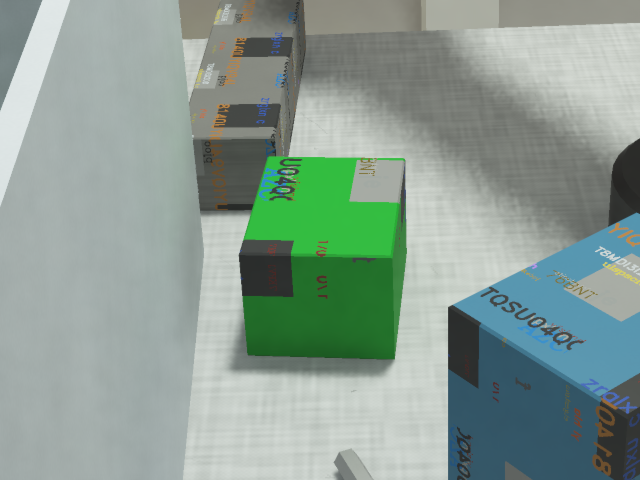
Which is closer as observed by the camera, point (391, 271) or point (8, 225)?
point (8, 225)

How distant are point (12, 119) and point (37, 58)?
0.029 m

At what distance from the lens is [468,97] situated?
782 mm

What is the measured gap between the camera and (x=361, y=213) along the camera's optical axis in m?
0.585

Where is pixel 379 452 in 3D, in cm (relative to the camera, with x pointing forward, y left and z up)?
(53.5, -2.2, -7.8)

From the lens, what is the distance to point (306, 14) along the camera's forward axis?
8.407ft

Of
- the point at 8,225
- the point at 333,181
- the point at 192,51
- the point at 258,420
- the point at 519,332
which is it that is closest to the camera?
the point at 8,225

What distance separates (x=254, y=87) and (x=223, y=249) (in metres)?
0.096

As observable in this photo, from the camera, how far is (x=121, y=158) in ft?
1.345

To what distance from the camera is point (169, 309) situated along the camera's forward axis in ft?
1.674

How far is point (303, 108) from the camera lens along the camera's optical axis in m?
0.780

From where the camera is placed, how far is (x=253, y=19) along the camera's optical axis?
0.787 meters

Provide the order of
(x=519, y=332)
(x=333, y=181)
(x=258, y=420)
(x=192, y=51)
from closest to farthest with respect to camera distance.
(x=519, y=332) < (x=258, y=420) < (x=333, y=181) < (x=192, y=51)

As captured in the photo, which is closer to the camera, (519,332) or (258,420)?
(519,332)

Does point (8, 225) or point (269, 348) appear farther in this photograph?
point (269, 348)

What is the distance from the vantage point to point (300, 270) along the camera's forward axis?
0.565m

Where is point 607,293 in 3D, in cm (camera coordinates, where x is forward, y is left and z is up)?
(39.6, -7.8, -1.5)

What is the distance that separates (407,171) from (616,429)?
1.212 ft

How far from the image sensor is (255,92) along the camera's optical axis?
709mm

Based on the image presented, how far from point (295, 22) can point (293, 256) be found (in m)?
0.252

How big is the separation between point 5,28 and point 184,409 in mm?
176

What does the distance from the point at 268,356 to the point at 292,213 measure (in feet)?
0.192

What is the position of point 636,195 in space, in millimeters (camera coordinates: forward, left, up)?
(616, -134, 19)
